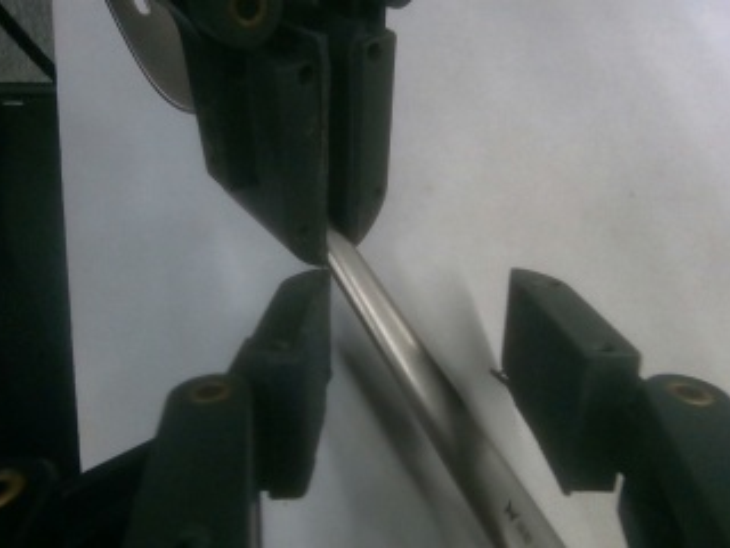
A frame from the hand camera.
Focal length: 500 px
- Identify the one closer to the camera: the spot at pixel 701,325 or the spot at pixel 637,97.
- the spot at pixel 701,325
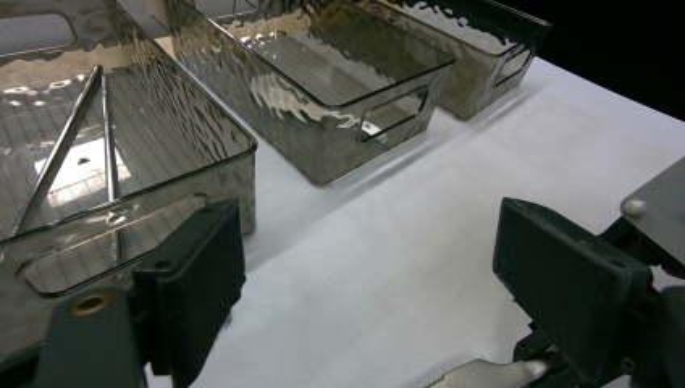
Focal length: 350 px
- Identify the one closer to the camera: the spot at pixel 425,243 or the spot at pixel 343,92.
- the spot at pixel 425,243
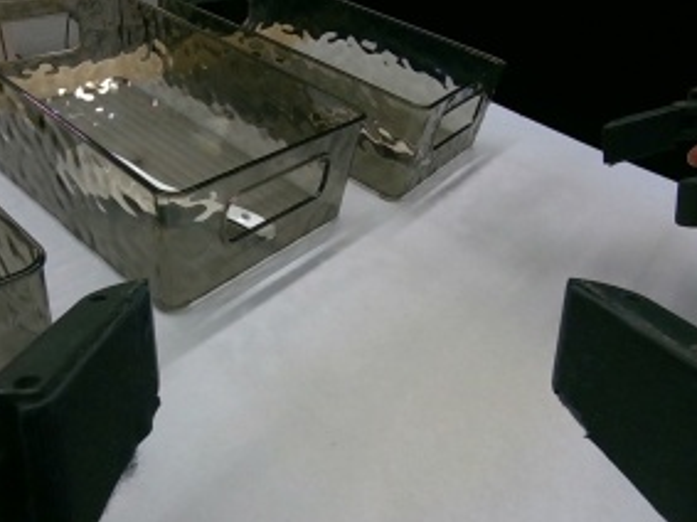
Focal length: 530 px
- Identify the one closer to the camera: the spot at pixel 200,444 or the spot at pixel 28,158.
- the spot at pixel 200,444
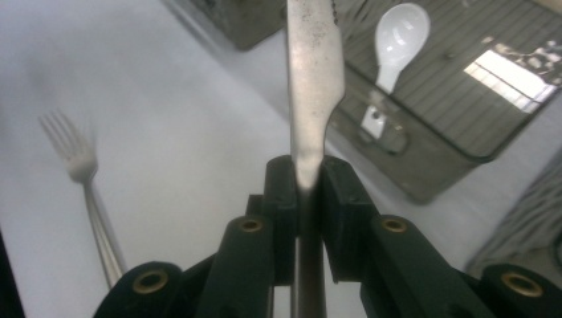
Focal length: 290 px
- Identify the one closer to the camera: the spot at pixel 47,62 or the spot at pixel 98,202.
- the spot at pixel 98,202
